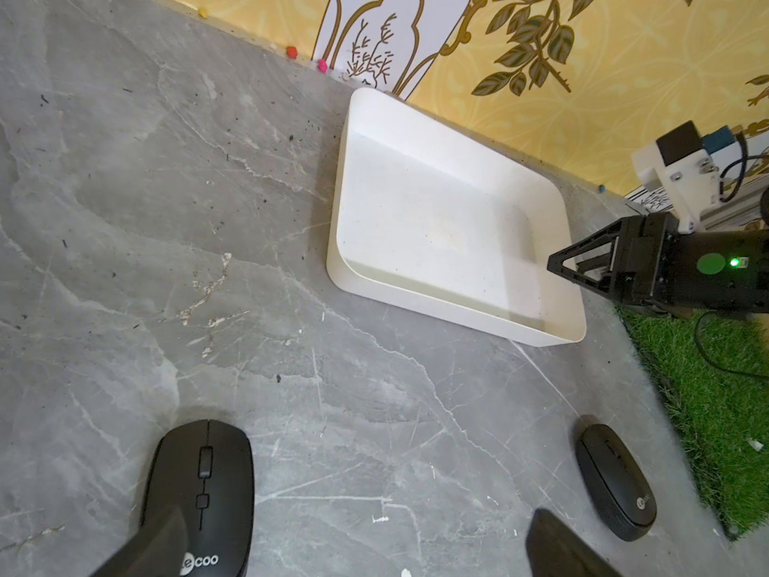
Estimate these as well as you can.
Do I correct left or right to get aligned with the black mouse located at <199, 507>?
Left.

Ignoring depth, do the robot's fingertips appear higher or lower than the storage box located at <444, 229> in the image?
Lower.

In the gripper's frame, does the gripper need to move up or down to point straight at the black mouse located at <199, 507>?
Down.

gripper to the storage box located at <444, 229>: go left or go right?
Right.

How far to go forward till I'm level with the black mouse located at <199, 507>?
Approximately 0.071 m.

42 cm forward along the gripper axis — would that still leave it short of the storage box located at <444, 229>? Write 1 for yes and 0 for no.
0

